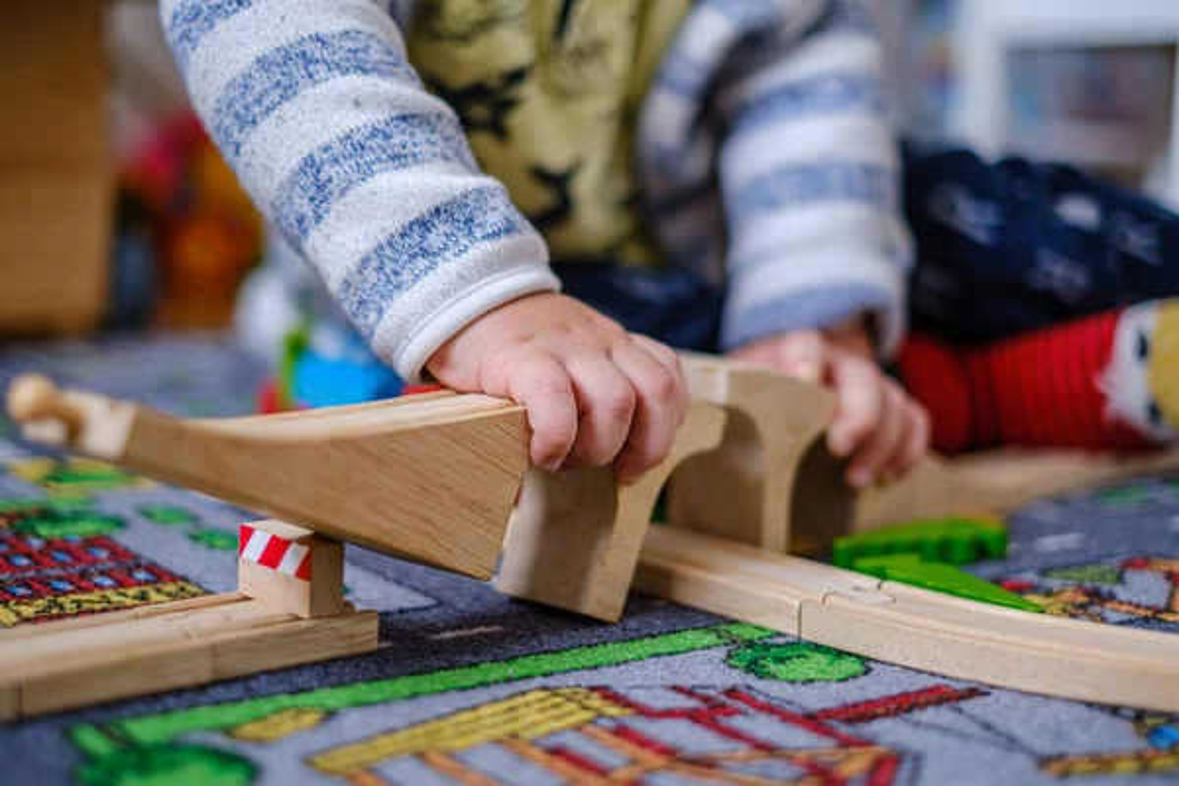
Who's closer to the camera, the green plastic toy seen at column 934, row 557 or the red and white striped barrier seen at column 274, row 553?
red and white striped barrier

Taking pixel column 466, row 12 as the closer one, how much farther is pixel column 1028, row 395 (centimeters)? Just the number.
10.1

What is the distance between the camera and pixel column 476, row 299 (centimeters)? Just the number.
51.2

How far into the scene is pixel column 476, row 557, counting from the camera (centimeters)? Just the number.
48.5

